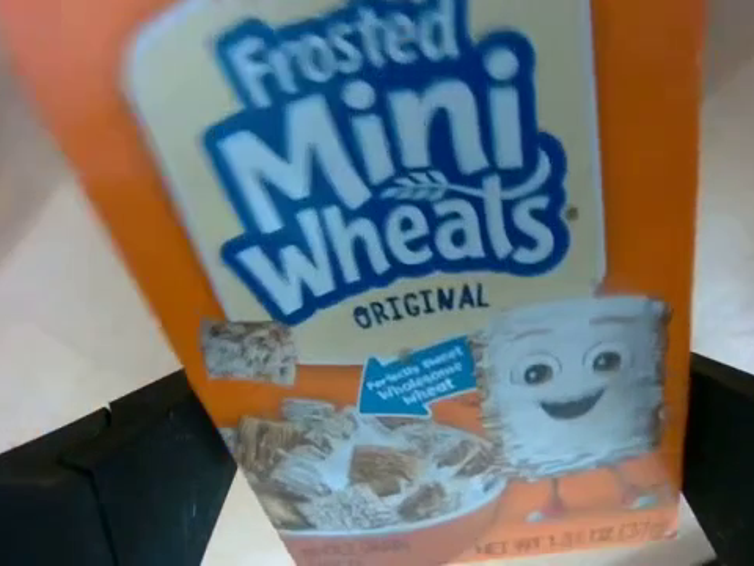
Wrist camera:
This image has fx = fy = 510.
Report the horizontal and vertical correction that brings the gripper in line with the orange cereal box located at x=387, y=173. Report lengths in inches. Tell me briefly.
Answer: Roughly 0.5 inches left and 1.8 inches up.
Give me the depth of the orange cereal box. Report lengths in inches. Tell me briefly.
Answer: 2.3 inches, roughly.
